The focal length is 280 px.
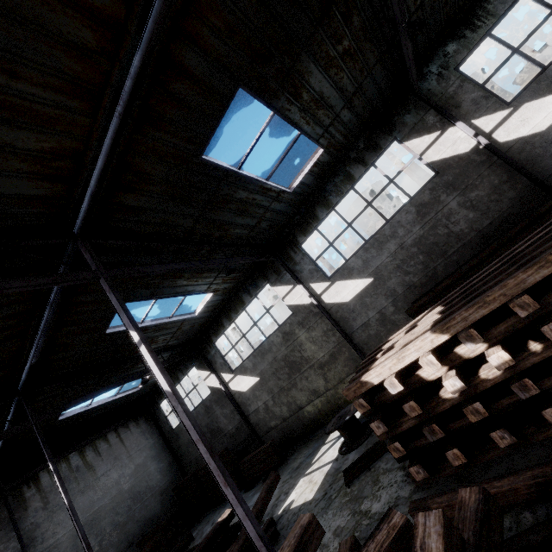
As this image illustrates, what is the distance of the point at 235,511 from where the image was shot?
16.0 ft

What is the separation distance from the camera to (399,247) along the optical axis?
408 inches

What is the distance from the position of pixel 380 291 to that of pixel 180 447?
17486 millimetres

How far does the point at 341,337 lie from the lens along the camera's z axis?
1198 cm

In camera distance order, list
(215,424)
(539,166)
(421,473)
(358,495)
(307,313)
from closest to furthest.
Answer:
(421,473) < (358,495) < (539,166) < (307,313) < (215,424)

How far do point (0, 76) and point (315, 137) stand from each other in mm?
7598

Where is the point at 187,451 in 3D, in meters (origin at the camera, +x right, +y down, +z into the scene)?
(-5.98, 11.87, 18.67)

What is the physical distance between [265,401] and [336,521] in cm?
904

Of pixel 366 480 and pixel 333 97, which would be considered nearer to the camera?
pixel 366 480

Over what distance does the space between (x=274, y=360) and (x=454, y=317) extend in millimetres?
10680

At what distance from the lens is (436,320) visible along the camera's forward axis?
5.04 m

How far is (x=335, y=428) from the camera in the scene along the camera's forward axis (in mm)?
8672

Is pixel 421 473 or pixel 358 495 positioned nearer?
pixel 421 473

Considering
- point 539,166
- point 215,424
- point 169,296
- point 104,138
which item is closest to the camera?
point 104,138

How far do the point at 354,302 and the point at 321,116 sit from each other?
23.0 ft

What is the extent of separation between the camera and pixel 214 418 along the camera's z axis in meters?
16.9

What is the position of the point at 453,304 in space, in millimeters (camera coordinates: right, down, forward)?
(3374, 550, 5254)

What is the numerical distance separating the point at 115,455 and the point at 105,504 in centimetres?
241

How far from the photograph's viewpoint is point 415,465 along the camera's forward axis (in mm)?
4797

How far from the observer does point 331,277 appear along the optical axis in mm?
11977

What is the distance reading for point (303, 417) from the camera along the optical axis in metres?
13.5

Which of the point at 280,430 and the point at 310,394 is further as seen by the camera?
the point at 280,430

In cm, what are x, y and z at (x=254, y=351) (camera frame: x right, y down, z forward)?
(-112, 402, 1469)
